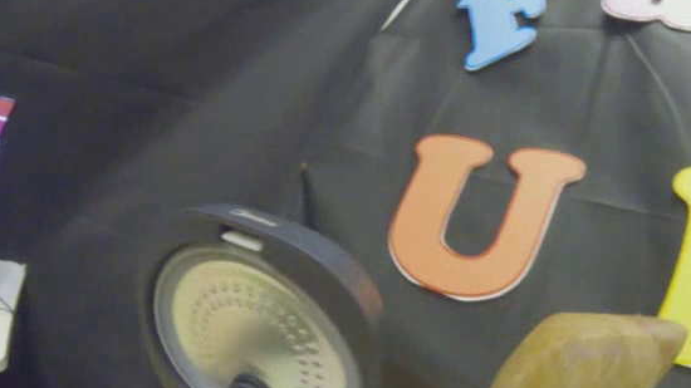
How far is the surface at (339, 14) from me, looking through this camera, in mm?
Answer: 951 mm
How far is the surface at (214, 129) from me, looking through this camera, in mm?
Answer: 834 mm
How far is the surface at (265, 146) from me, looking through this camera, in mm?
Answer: 906 mm
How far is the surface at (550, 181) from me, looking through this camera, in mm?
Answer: 578 mm
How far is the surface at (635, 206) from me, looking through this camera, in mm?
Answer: 471 mm
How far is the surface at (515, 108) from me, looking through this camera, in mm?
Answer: 684 mm
